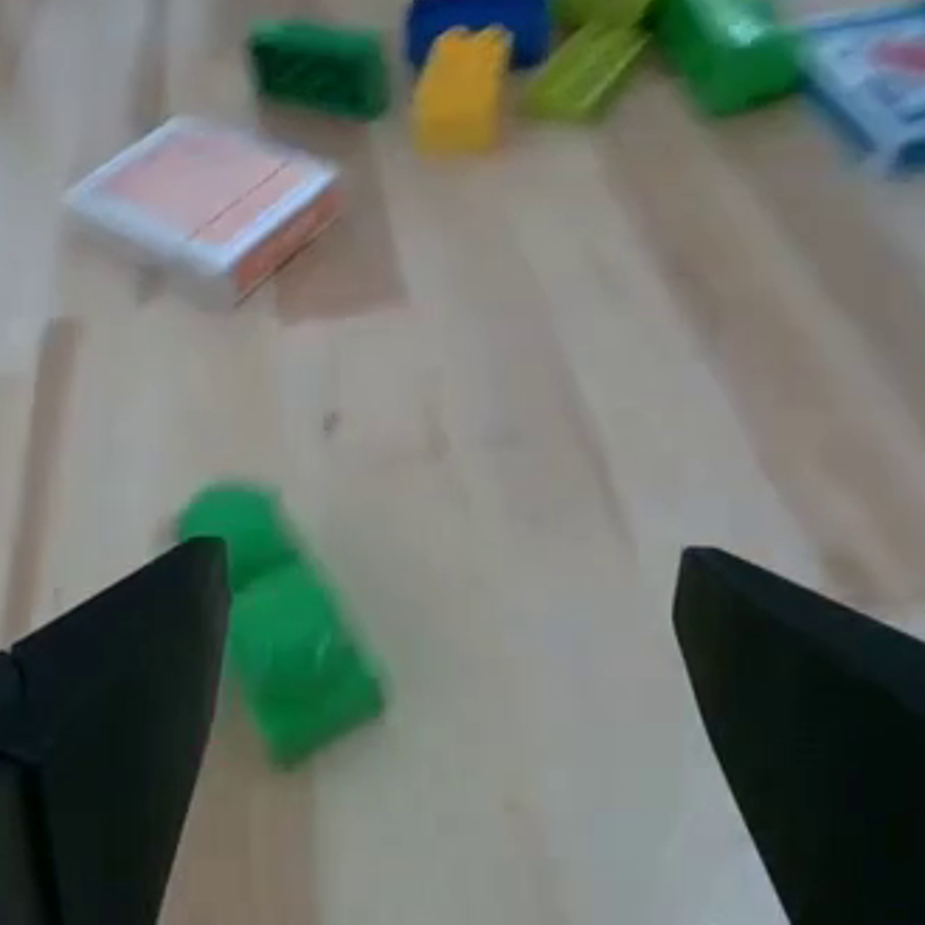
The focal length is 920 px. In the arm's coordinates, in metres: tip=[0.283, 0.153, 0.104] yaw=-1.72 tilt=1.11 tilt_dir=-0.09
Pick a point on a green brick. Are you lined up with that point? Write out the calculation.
Green brick: pixel (279, 650)
Where the gripper would land if lowered straight down: (492, 883)
Gap right in the picture ≈ -0.042 m
Gap up in the picture ≈ 0.038 m
Picture right, in the arm's axes = (cos(yaw), sin(yaw)) = (cos(-1.72), sin(-1.72)) = (-0.149, -0.989)
Picture up, in the arm's axes = (-sin(yaw), cos(yaw)) = (0.989, -0.149)
Move = gap right × picture right + gap up × picture up = -0.042 × (-0.149, -0.989) + 0.038 × (0.989, -0.149) = (0.044, 0.036) m
Target = tip + move = (0.283, 0.153) + (0.044, 0.036) = (0.327, 0.189) m
Distance to move = √(0.044² + 0.036²) = 0.057 m
Lined up (within 0.02 m)? 0.057 ≥ 0.02, so no
